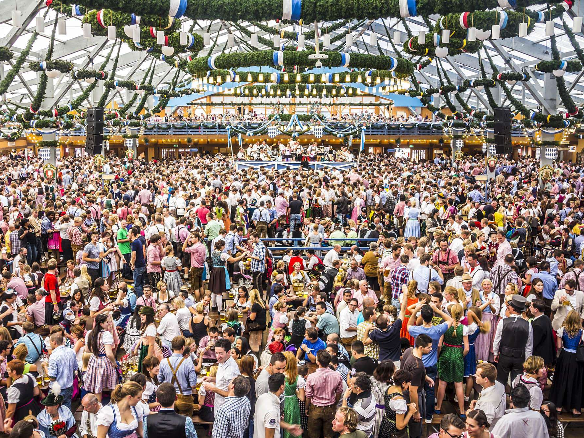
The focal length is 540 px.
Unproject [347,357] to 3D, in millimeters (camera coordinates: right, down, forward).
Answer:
(523, 1304, 5060)

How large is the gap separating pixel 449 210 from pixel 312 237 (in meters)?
3.55

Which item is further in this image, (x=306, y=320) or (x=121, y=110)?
(x=121, y=110)

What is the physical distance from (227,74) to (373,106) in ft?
70.2

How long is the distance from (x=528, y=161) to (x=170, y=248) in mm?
21209

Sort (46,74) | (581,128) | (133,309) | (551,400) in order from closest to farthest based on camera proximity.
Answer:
(551,400)
(133,309)
(46,74)
(581,128)

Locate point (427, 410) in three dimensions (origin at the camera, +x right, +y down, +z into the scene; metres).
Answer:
(1.31, 1.85, 5.21)

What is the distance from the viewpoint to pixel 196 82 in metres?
17.8

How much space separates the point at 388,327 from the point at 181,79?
32.2m

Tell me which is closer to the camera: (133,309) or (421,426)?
(421,426)

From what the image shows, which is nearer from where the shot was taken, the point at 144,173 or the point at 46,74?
the point at 46,74

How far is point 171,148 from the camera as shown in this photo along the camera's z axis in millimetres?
33809

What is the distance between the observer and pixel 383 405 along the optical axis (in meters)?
4.33

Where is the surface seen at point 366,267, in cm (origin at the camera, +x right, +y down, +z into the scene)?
(111, 73, 803)

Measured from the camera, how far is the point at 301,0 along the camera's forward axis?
27.6ft

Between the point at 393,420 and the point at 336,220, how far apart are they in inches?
377

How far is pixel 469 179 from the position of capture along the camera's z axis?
630 inches

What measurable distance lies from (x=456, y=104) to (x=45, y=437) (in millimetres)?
32669

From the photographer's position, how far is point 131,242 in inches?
326

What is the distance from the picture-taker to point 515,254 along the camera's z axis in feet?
27.1

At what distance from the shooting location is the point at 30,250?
9.46 m

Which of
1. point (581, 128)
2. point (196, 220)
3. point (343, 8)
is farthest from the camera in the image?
point (581, 128)

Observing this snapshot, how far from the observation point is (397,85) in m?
19.5
